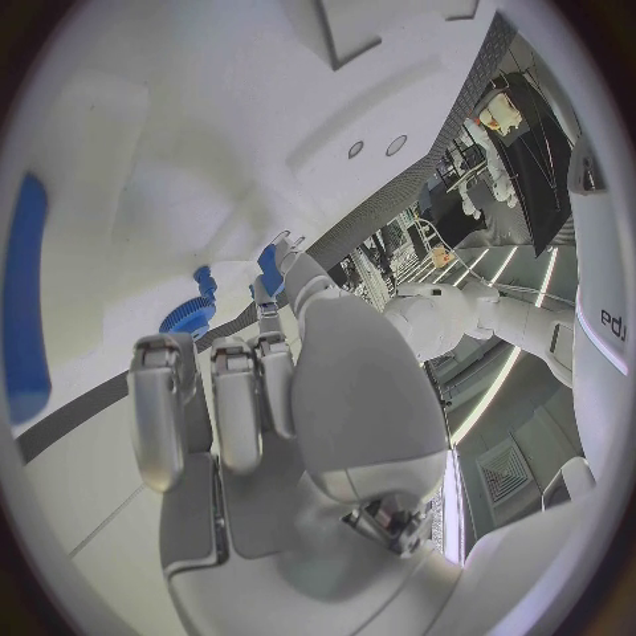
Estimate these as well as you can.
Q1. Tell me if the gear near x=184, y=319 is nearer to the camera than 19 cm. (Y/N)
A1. Y

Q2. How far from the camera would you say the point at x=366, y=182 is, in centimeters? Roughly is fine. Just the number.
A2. 16

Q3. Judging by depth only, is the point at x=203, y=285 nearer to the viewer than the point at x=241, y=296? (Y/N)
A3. Y

